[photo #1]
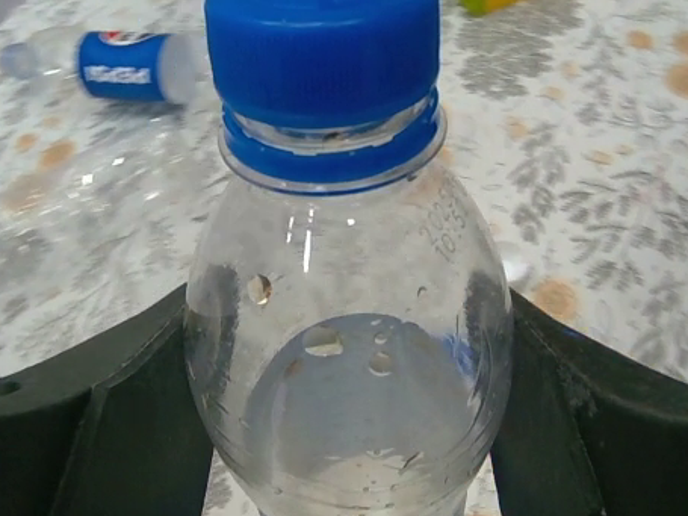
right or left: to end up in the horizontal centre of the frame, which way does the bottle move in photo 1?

Right.

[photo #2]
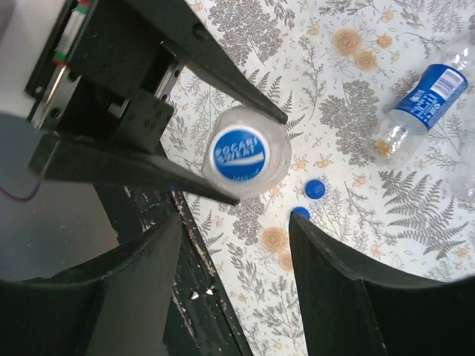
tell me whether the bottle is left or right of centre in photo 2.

Right.

